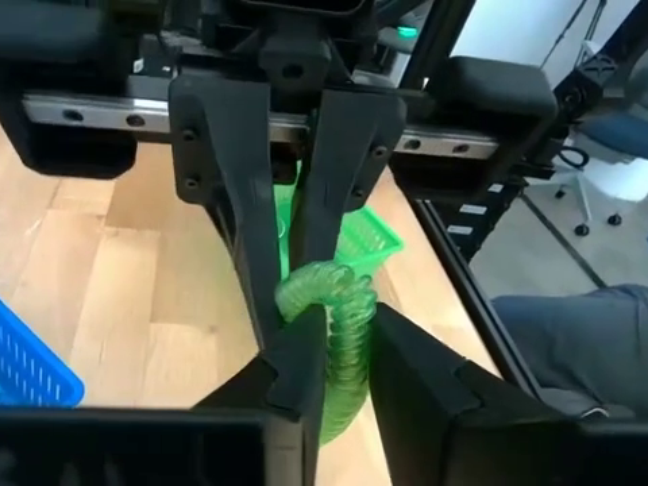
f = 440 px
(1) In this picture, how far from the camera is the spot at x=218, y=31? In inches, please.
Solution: 6 in
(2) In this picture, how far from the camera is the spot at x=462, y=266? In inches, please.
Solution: 19 in
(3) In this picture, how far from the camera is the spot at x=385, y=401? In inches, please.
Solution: 3 in
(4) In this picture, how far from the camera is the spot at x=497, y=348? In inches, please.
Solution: 16 in
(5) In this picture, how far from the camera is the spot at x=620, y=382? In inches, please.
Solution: 28 in
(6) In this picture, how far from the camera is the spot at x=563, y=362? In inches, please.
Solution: 30 in
